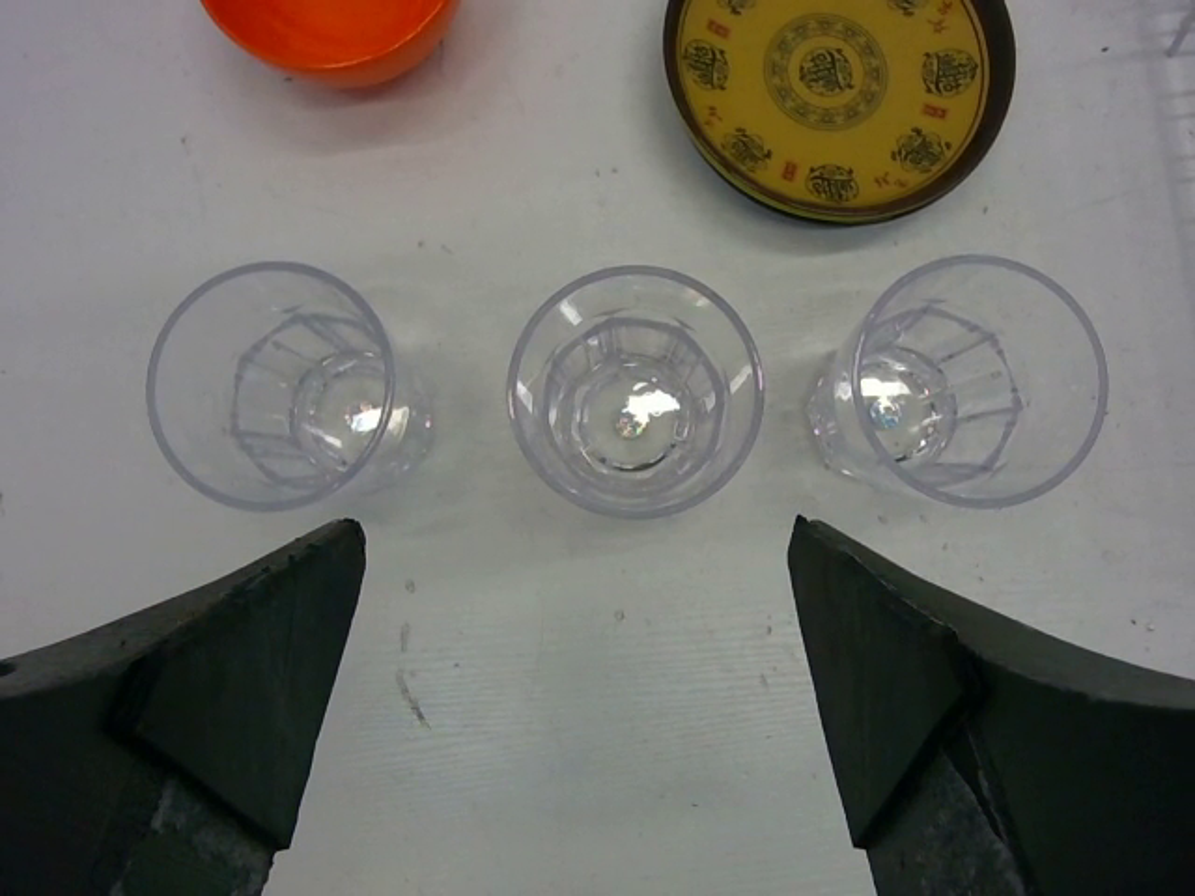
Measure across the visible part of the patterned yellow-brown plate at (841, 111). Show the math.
Real size ≈ 14.2 cm
Edges: (682, 112), (1005, 112)
Apparent size = 1005 − 682 = 323 px
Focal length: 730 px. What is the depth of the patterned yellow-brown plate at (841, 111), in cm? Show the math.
Depth = focal length × real size ÷ apparent size = 730 × 14.2 ÷ 323 = 32.1 cm
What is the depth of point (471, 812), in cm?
31.1
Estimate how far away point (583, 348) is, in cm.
32.3
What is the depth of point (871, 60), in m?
0.320
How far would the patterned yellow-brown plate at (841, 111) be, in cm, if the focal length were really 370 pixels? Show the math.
Depth = focal length × real size ÷ apparent size = 370 × 14.2 ÷ 323 = 16.3 cm
